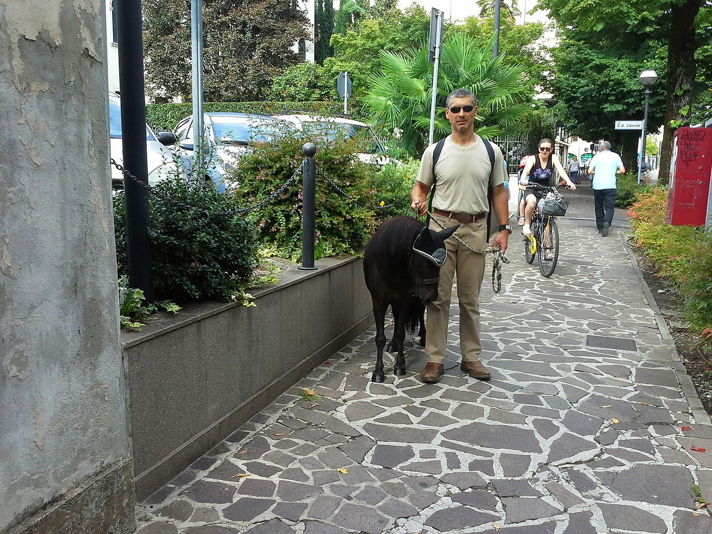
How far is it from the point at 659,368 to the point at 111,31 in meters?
22.1

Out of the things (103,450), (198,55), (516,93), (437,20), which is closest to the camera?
(103,450)

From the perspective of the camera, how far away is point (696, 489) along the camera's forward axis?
3.62 m

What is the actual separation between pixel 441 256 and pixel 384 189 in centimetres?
340

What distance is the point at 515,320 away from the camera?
7.53m

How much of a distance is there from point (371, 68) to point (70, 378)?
28501mm

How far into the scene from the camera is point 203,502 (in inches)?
135

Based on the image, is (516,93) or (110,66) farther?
(110,66)

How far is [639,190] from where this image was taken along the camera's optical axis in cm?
1984

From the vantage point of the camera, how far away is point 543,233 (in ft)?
33.7

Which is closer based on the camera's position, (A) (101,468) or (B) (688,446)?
(A) (101,468)

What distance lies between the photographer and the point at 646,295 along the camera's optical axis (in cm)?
892

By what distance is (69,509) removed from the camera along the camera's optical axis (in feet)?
8.98

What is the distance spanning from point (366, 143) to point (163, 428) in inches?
183

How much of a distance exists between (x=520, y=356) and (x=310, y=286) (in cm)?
218

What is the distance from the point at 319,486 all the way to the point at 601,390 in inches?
109

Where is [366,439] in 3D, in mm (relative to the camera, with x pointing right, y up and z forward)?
(70, -1142, 4258)

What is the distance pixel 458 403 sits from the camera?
16.1 ft

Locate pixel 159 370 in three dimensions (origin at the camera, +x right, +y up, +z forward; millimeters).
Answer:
(-1046, -551, 3434)

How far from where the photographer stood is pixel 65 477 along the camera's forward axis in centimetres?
270

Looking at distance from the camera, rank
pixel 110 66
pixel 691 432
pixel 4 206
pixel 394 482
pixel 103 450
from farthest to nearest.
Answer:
pixel 110 66 > pixel 691 432 > pixel 394 482 > pixel 103 450 > pixel 4 206

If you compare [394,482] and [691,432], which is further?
[691,432]

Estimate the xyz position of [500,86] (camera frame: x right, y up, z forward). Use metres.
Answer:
(2.98, 3.70, 13.23)
